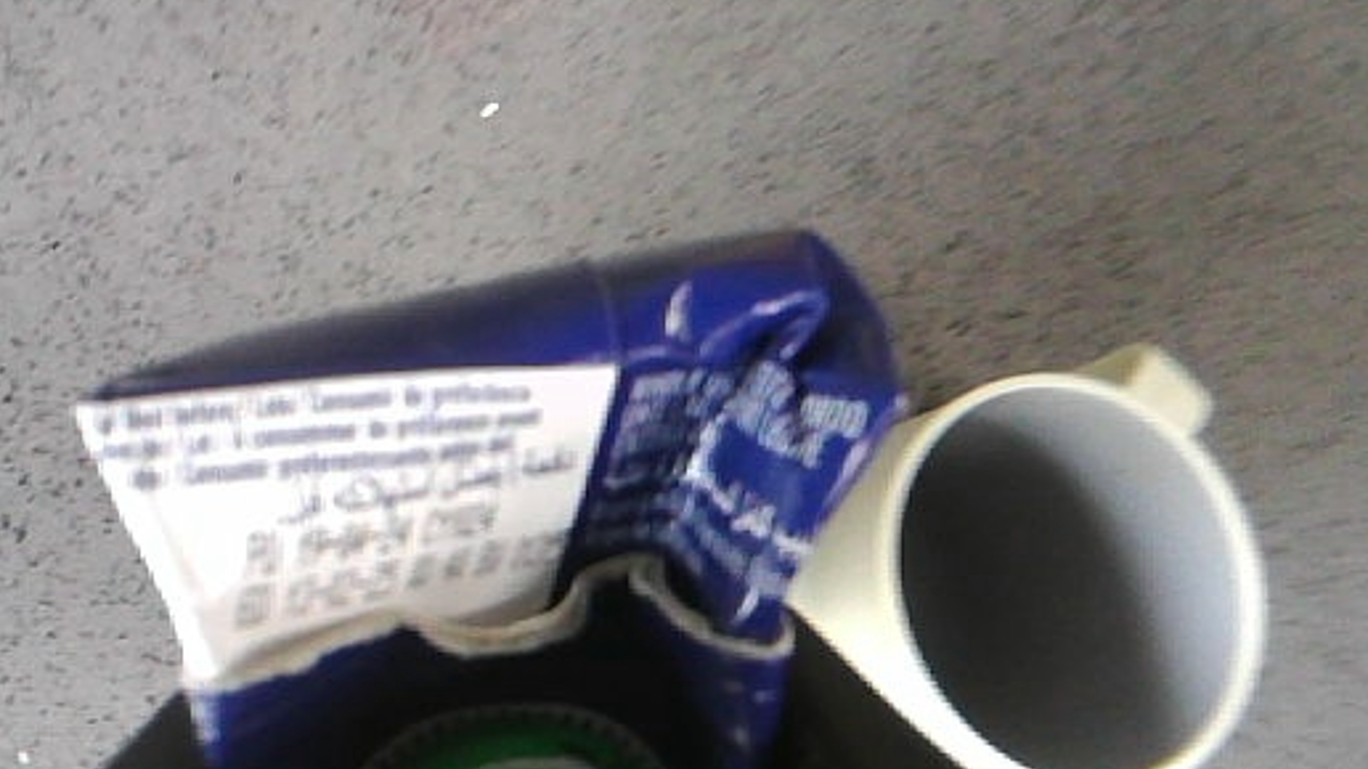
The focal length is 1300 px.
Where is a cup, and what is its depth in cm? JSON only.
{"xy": [1117, 539], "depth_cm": 29.1}
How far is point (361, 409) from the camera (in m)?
0.080
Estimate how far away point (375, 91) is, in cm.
36.1
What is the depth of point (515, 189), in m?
0.365
